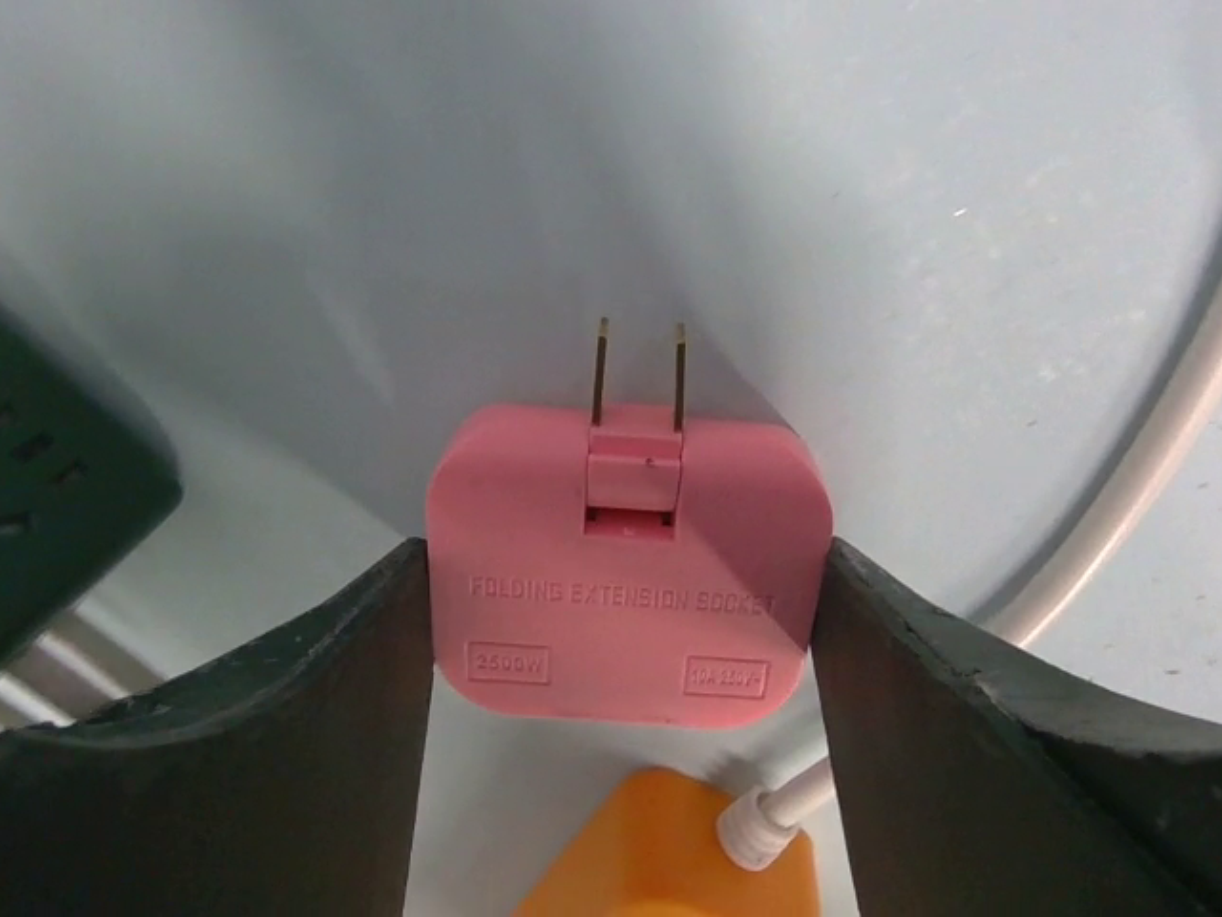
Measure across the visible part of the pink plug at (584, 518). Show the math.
Actual size ≈ 6.1 cm
Endpoints: (428, 508), (828, 536)
Size in pixels = sqrt((828 - 428)^2 + (536 - 508)^2) = 401 px
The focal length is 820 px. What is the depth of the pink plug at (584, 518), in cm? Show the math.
Depth = focal length * actual size / size in pixels = 820 * 6.1 / 401 = 12.5 cm
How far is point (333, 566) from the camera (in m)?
0.16
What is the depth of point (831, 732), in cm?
13.1
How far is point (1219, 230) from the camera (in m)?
0.12
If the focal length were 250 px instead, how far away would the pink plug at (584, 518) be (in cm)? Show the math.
Depth = focal length * actual size / size in pixels = 250 * 6.1 / 401 = 3.8 cm
